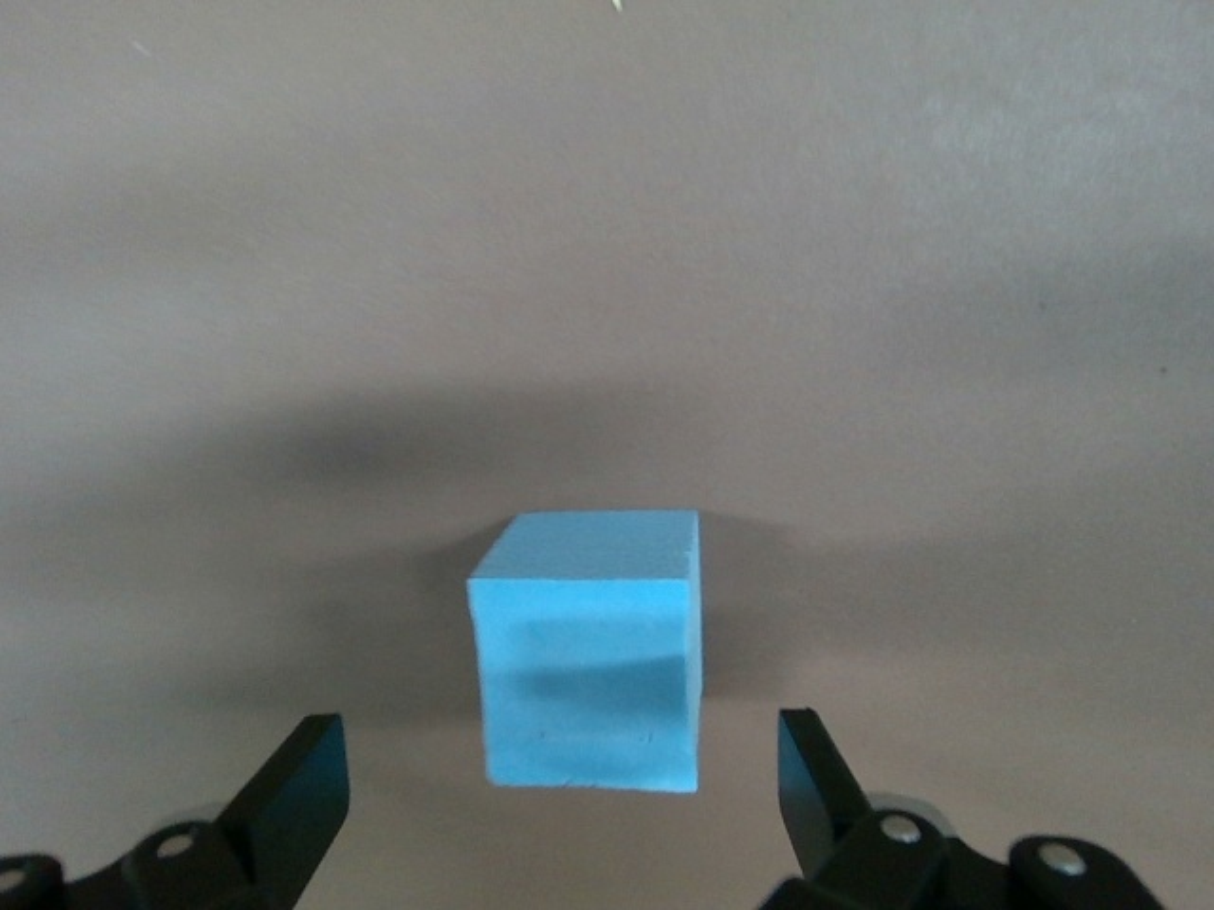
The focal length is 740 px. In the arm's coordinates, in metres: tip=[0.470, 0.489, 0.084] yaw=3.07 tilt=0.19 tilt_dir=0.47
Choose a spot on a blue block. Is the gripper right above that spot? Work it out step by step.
Blue block: at (588, 653)
Going straight down, the gripper lands at: (575, 693)
Offset right in the image ≈ 0.003 m
Offset up in the image ≈ 0.011 m
Image right, in the arm's axes = (cos(yaw), sin(yaw)) = (cos(3.07), sin(3.07)) = (-0.997, 0.072)
Image up, in the arm's axes = (-sin(yaw), cos(yaw)) = (-0.072, -0.997)
Move = offset right × image right + offset up × image up = 0.003 × (-0.997, 0.072) + 0.011 × (-0.072, -0.997) = (-0.004, -0.011) m
Target = tip + move = (0.470, 0.489) + (-0.004, -0.011) = (0.466, 0.478) m
Length of the move = √((-0.004)² + (-0.011)²) = 0.012 m
Lined up (within 0.02 m)? 0.012 < 0.02, so yes
